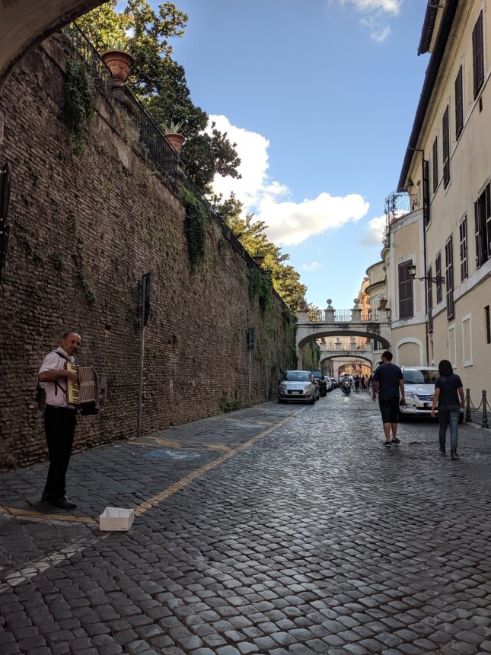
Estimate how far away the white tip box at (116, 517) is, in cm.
484.5
